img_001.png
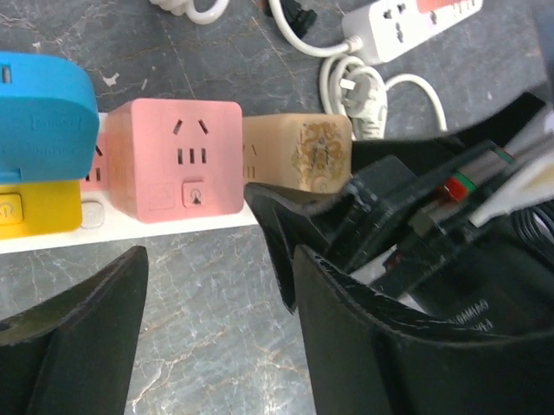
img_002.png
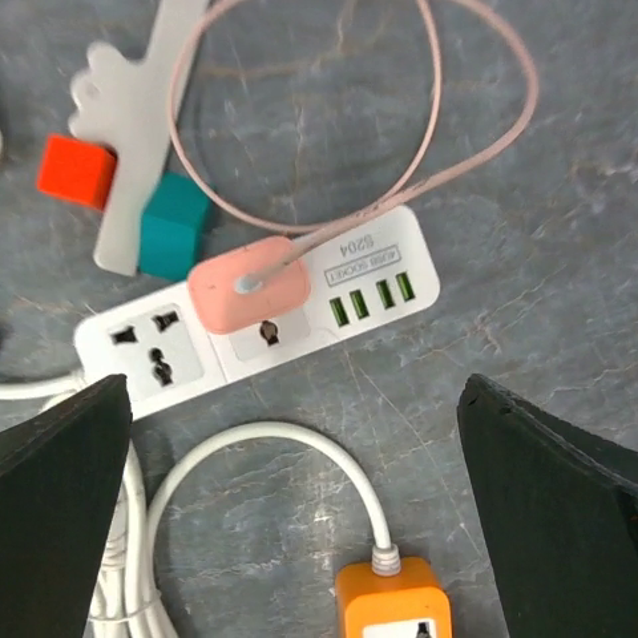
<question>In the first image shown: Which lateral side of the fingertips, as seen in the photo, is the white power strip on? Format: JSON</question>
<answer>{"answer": "right"}</answer>
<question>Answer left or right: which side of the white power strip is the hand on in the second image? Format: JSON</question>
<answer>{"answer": "right"}</answer>
